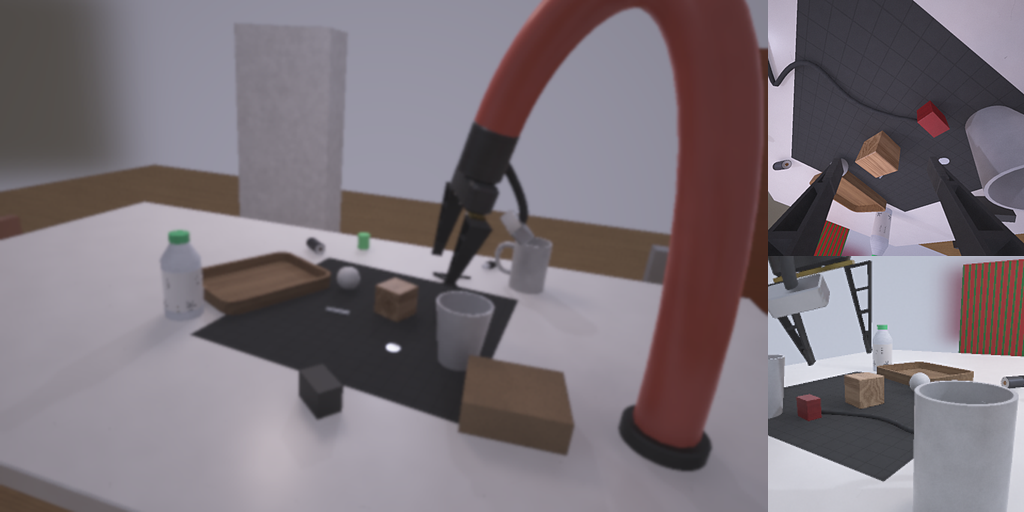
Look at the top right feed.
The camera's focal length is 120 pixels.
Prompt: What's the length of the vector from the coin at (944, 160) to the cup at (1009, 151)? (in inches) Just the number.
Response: 5.1

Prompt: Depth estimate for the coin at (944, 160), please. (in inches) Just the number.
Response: 9.0

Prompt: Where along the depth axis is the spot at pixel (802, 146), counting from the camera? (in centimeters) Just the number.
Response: 26.3

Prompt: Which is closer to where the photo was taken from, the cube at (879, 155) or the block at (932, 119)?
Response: block

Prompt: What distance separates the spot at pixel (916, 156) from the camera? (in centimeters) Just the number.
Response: 23.4

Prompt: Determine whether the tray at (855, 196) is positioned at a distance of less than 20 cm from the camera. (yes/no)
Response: no

